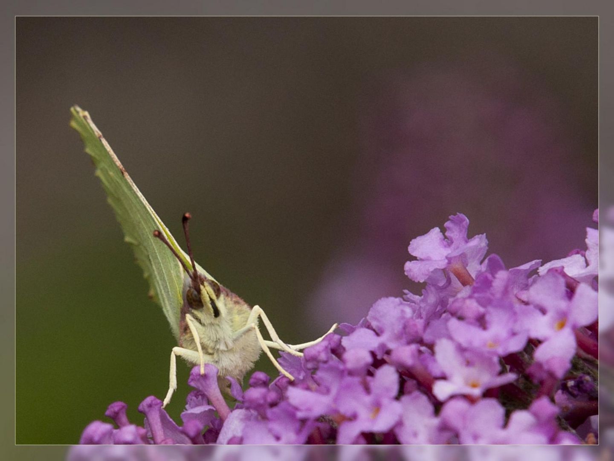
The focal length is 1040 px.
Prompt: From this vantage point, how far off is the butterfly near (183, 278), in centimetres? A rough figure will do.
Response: Estimated at 11 centimetres.

